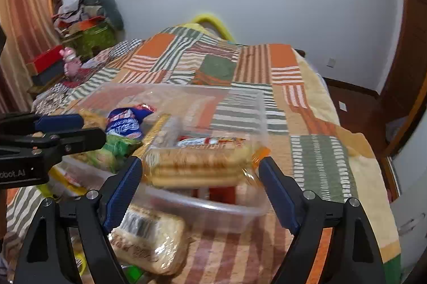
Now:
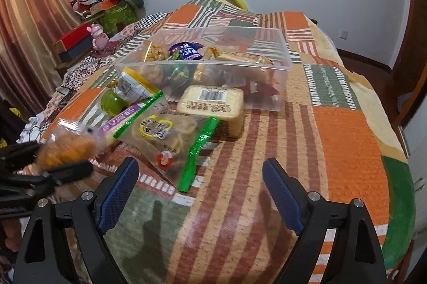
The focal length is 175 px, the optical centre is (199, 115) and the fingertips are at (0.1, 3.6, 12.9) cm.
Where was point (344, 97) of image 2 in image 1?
[341, 190]
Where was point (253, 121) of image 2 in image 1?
[202, 251]
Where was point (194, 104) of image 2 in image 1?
[113, 236]
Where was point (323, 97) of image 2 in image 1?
[312, 193]
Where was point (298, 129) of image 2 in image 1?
[264, 266]
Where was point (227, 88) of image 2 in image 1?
[161, 214]
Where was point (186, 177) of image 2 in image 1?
out of view
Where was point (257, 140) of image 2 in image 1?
[200, 283]
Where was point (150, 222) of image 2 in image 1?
out of view
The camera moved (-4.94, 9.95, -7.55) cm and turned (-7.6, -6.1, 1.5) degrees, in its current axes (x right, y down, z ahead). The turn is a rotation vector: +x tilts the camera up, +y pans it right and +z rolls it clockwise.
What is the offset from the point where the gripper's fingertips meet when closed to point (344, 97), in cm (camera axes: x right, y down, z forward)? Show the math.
Same point in image 1: (341, 190)
Lens distortion: too large to triangulate
Depth by eye ≈ 21.5 cm
Right of the camera ≈ 24.2 cm
Down from the camera ≈ -3.0 cm
Offset = (right, down, depth) - fingertips = (24.2, -3.0, 21.5) - (0.1, 3.6, 12.9) = (24.1, -6.6, 8.6) cm
Between the fingers? no
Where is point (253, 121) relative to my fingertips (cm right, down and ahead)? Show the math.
Same point in image 1: (202, 251)
Lens distortion: too large to triangulate
Depth by eye ≈ 21.4 cm
Right of the camera ≈ 6.9 cm
Down from the camera ≈ 0.8 cm
Offset = (right, down, depth) - fingertips = (6.9, 0.8, 21.4) - (0.1, 3.6, 12.9) = (6.8, -2.8, 8.5) cm
Between the fingers? no
